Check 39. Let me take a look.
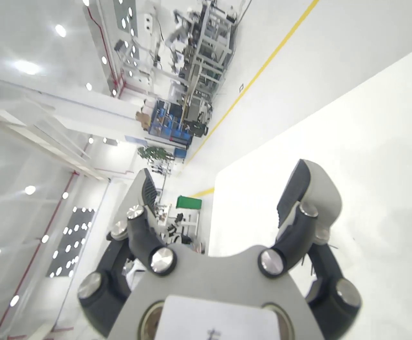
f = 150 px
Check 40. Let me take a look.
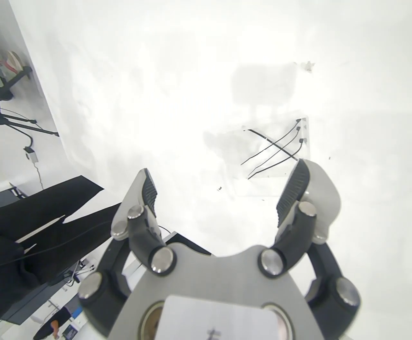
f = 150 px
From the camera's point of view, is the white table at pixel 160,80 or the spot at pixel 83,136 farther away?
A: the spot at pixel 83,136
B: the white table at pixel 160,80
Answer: A
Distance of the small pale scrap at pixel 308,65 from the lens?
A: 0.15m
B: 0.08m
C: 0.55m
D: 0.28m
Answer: A
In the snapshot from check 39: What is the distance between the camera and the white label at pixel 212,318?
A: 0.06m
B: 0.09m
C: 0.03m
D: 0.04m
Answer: D
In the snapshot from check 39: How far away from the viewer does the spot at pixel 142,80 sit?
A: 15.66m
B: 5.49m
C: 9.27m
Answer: B
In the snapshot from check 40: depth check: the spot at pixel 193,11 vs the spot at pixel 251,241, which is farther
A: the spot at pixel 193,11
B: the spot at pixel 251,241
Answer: B
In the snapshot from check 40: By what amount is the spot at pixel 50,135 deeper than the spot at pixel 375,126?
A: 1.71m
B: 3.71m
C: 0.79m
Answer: A
